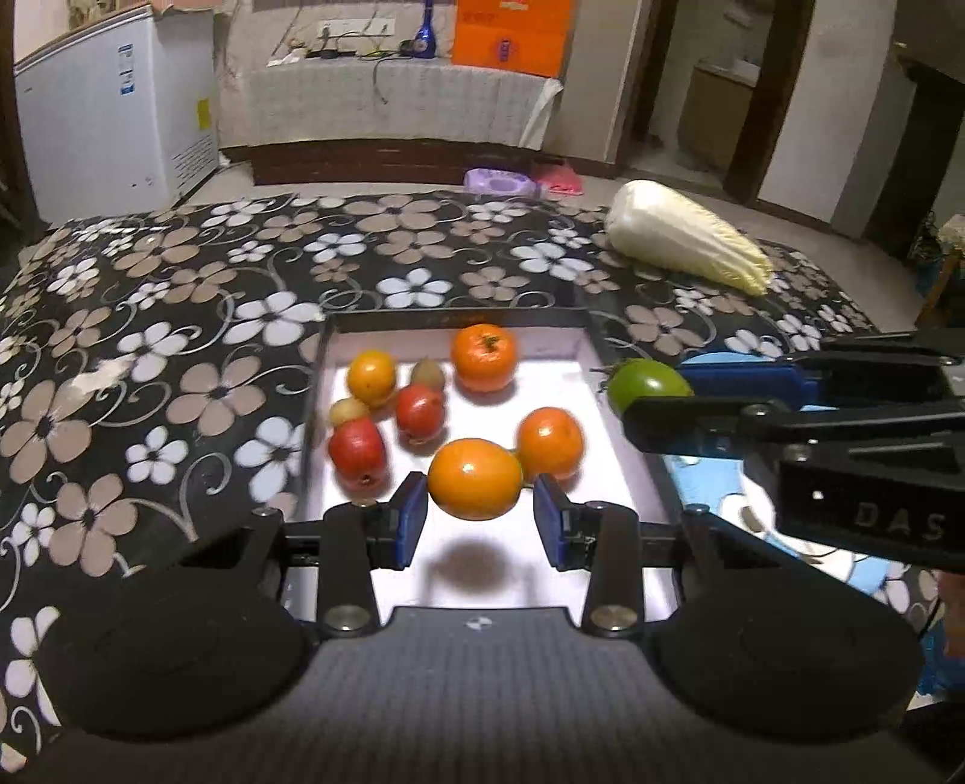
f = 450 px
Give me the width of the orange fruit, please. Answer in centimeters. Roughly 3.3 cm.
Find the depth of the cabbage. Answer in centimeters. Roughly 41.6 cm.
Which is closest to the camera between the floral cloth and the orange fruit? The orange fruit.
